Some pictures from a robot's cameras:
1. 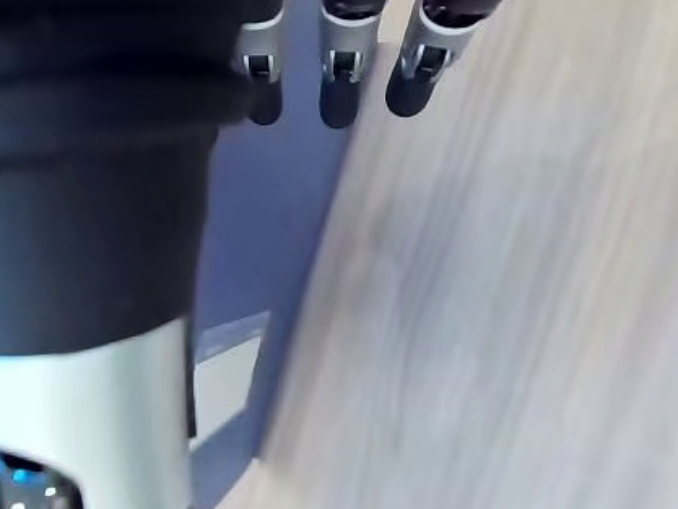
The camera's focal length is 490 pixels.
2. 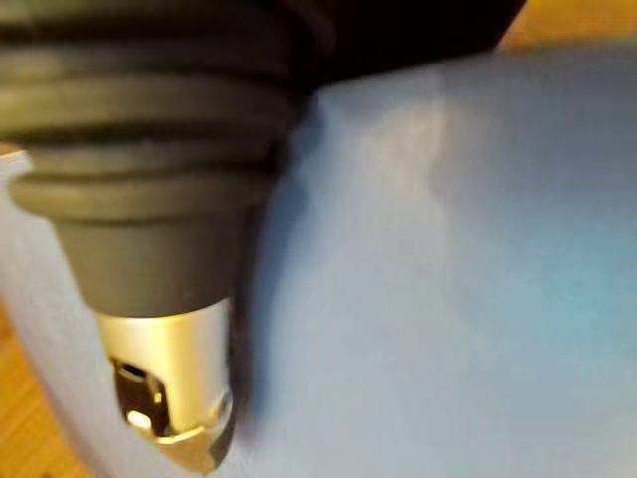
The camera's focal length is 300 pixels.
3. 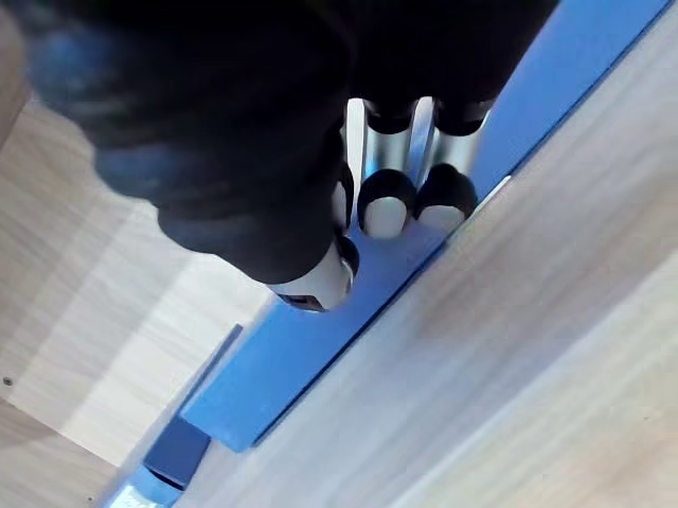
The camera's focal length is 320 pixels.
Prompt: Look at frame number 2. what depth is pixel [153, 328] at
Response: about 8.8 cm

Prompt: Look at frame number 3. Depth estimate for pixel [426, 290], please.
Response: about 15.4 cm

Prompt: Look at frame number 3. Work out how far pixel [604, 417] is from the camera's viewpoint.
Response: about 7.0 cm

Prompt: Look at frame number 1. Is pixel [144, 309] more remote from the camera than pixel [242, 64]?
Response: no

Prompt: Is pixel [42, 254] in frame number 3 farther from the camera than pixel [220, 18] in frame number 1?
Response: yes

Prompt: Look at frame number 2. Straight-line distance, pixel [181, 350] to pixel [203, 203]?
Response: about 4.8 cm

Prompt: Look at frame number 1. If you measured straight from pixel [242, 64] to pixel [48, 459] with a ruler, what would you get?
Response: about 10.9 cm

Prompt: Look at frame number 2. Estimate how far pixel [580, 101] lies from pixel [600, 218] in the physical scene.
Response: about 3.4 cm

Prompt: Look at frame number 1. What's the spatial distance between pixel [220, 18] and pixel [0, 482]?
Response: about 6.5 cm

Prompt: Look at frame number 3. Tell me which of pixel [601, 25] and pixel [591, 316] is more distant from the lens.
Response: pixel [601, 25]

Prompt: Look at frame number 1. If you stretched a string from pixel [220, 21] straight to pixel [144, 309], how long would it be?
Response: about 3.5 cm

